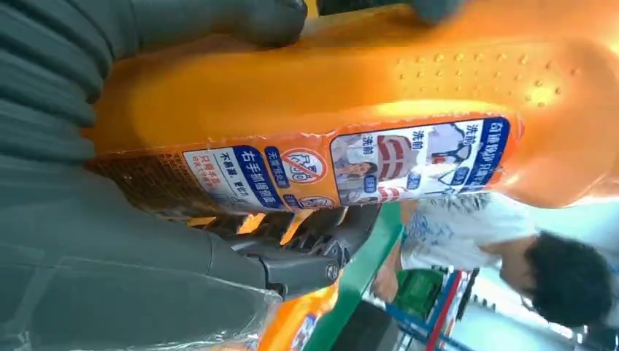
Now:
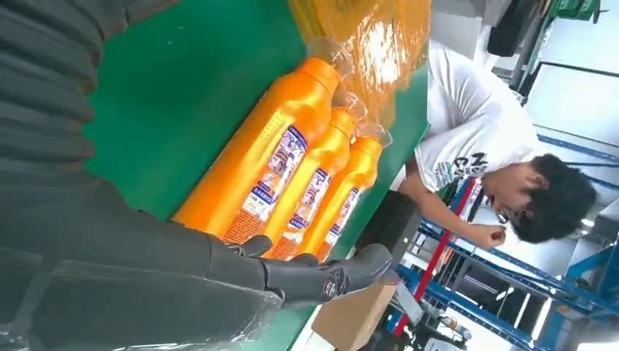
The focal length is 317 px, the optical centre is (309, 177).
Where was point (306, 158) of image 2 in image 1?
hidden
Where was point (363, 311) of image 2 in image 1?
out of view
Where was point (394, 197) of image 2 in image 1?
[367, 308]
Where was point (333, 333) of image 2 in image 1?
out of view
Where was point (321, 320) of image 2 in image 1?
out of view
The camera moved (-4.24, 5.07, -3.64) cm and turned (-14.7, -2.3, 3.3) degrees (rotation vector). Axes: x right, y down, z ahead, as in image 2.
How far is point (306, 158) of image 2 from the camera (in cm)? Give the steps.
Match in image 1: hidden, so can't triangulate
Depth ≈ 37.4 cm
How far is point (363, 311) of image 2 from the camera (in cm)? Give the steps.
Match in image 1: out of view, so can't triangulate
Depth ≈ 80.2 cm
